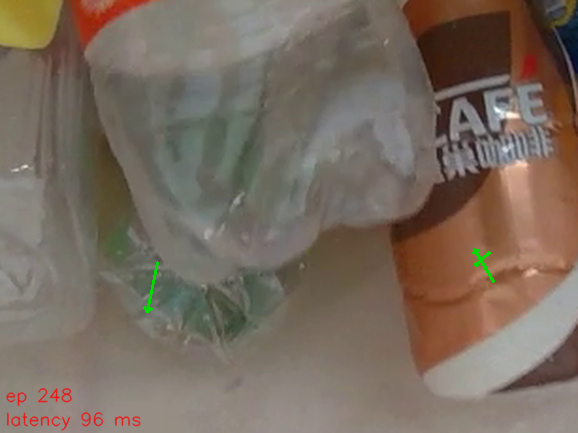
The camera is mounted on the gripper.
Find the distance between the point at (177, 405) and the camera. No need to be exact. Roughly 20 cm.
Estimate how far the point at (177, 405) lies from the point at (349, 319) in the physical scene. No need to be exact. Roughly 6 cm.
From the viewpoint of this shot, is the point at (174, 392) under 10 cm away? No
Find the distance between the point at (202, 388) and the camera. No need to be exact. I'd say 21 cm.
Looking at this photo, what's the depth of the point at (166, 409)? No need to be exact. 20 cm or so.
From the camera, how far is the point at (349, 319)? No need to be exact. I'd estimate 23 cm.
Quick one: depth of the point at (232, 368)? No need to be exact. Looks like 22 cm.
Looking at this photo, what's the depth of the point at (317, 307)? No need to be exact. 23 cm, roughly.
